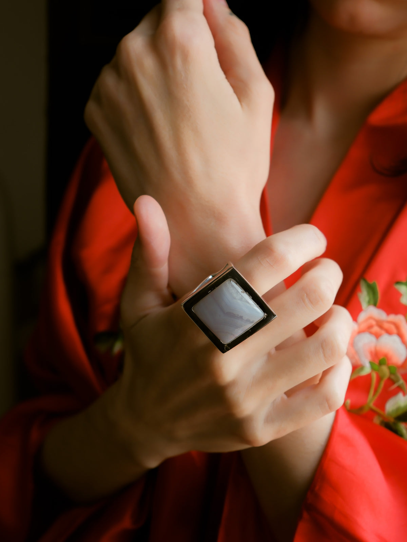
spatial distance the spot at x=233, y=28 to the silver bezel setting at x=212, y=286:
133mm
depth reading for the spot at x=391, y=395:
296mm
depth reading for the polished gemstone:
223mm
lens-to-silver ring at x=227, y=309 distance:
223mm
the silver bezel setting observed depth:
222mm
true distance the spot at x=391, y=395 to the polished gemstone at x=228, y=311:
122mm
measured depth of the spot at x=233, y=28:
278mm
